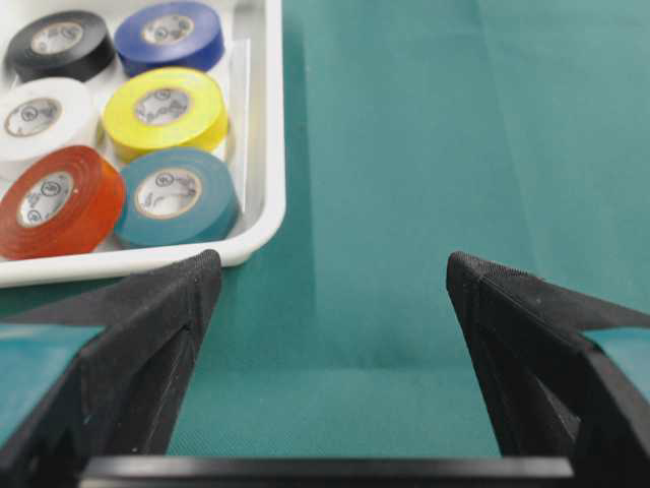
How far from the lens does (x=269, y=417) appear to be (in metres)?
0.291

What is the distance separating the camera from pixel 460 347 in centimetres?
30.6

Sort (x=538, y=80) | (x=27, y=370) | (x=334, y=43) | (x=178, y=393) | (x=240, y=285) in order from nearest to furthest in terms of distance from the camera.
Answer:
(x=27, y=370) → (x=178, y=393) → (x=240, y=285) → (x=538, y=80) → (x=334, y=43)

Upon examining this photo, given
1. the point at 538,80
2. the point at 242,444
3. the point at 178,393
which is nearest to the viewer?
the point at 178,393

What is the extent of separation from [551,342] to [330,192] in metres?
0.280

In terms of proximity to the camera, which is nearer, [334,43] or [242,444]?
[242,444]

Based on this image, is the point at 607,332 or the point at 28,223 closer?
the point at 607,332

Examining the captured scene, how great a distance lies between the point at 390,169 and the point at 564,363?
29.3cm

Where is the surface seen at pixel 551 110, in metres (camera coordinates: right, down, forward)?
(0.147, -0.081, 0.401)

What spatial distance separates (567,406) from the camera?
0.094 m

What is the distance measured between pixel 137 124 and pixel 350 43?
0.166 meters

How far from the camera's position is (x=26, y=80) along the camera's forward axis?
448 mm

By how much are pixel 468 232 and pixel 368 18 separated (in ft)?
0.687

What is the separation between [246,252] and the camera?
304 millimetres

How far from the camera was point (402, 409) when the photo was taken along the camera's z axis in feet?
0.948

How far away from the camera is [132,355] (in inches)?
4.57

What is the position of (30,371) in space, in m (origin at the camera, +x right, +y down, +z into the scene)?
(-0.041, 0.019, 0.093)

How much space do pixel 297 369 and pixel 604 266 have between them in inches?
6.44

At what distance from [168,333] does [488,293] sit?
0.066 metres

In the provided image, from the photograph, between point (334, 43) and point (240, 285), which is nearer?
point (240, 285)

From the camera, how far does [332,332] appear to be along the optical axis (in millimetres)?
316

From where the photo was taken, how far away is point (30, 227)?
0.335m

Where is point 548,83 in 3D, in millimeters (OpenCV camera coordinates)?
(151, -101, 416)
